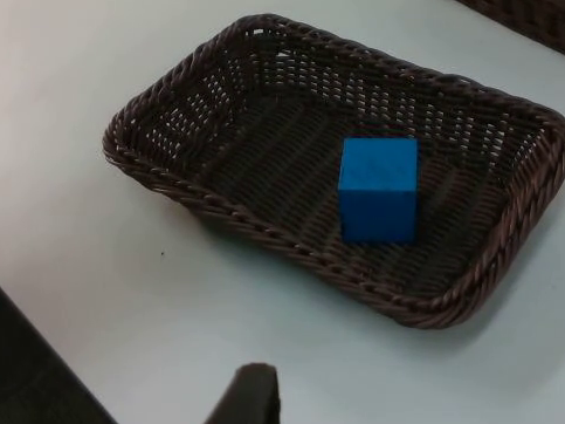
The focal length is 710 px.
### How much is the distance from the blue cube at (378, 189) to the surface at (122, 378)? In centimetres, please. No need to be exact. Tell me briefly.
Around 20 cm, point to point.

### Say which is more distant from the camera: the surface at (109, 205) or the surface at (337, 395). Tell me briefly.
the surface at (109, 205)

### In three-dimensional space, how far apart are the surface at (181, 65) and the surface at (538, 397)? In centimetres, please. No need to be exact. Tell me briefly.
35 cm

